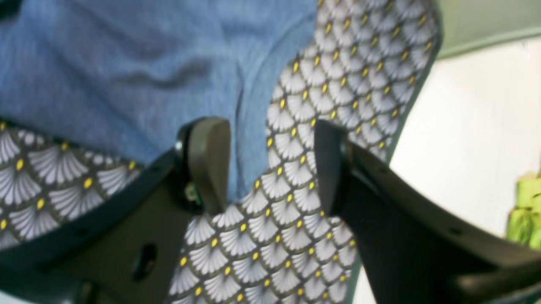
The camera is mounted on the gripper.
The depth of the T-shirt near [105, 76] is 156 millimeters.
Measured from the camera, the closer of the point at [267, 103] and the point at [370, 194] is the point at [370, 194].
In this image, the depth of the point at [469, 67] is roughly 358 millimeters.
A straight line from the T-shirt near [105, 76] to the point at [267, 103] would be 121 millimeters long.
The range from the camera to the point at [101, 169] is 157 millimeters.
